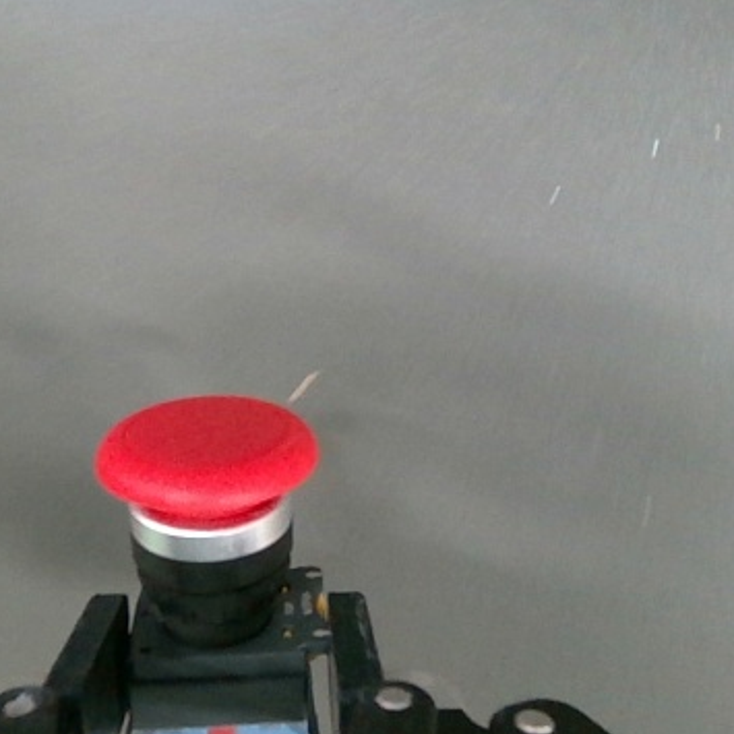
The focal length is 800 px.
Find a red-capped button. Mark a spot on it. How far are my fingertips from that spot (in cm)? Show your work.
Where the fingertips would meet: pixel (229, 673), depth: about 16.4 cm
Red-capped button: pixel (201, 460), depth: about 13.6 cm
Ahead = object depth - fingertip depth = 13.6 - 16.4 = -2.8 cm
Right of the fingertips: about -0.3 cm
Down from the fingertips: about -4.7 cm
Distance = sqrt(ahead^2 + right^2 + down^2) = sqrt((-2.8)^2 + (-0.3)^2 + (-4.7)^2) = 5.5 cm
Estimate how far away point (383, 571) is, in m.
0.23
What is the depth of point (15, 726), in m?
0.11
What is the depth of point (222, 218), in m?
0.20
